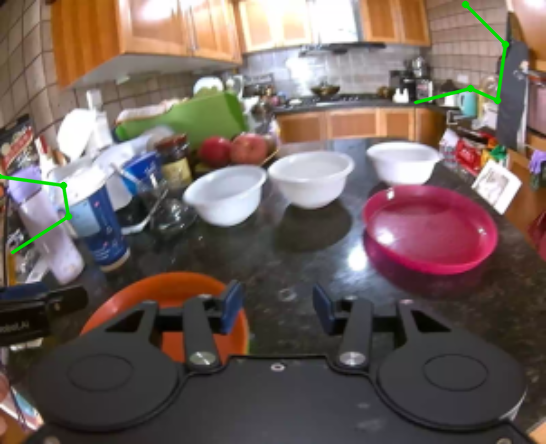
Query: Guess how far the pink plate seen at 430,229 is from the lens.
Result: 29.2 cm
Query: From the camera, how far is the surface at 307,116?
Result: 238.8 cm
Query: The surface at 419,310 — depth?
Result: 7.8 cm
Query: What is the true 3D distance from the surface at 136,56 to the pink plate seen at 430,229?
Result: 100.4 cm
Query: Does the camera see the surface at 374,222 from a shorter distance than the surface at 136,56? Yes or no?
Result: yes
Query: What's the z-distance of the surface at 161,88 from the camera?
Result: 135.7 cm
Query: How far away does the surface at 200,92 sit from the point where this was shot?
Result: 168.1 cm
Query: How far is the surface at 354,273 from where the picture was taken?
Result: 25.8 cm
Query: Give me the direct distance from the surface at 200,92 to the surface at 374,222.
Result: 183.9 cm
